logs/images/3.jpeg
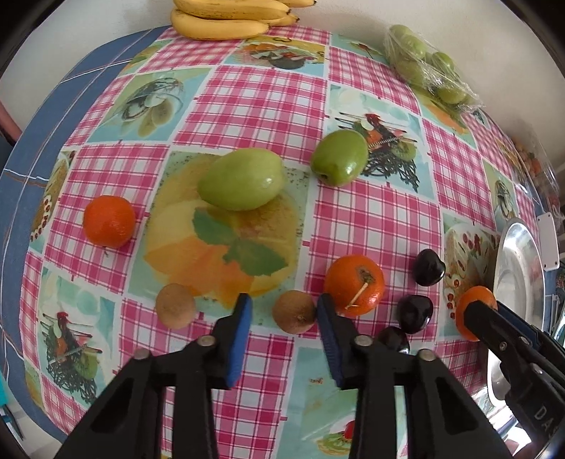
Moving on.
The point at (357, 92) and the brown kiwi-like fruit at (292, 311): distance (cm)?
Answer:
~23.1 centimetres.
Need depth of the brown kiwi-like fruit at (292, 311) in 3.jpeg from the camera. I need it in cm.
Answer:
~11.3 centimetres.
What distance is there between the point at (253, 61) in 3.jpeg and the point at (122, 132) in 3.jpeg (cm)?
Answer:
~16.5 centimetres.
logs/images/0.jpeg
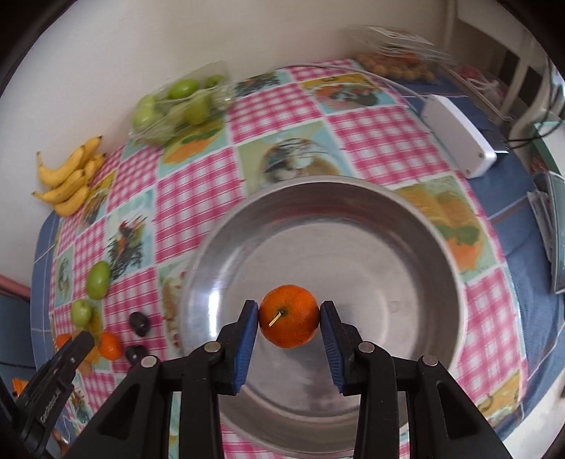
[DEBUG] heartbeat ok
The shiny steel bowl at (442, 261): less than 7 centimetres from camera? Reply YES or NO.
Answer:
NO.
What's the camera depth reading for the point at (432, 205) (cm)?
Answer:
~18.5 centimetres.
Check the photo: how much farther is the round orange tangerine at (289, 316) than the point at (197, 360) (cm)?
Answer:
~4.9 centimetres.
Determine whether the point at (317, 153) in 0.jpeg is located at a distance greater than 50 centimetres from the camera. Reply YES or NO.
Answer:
NO.
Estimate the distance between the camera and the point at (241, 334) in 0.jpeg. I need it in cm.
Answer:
~9.0 centimetres.
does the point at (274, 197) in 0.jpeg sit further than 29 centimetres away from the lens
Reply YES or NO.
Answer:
NO.
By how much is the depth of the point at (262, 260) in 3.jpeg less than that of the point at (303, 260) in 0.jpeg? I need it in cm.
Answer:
5.1 centimetres.
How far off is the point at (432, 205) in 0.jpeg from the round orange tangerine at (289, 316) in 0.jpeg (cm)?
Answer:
~18.4 centimetres.
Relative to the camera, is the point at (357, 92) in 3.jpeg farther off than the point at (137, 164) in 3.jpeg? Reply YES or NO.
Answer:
YES.
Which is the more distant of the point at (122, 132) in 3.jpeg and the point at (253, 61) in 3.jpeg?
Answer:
The point at (253, 61) in 3.jpeg.
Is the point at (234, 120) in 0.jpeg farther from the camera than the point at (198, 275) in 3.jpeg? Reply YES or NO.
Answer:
YES.
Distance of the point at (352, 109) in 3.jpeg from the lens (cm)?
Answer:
~19.3 centimetres.
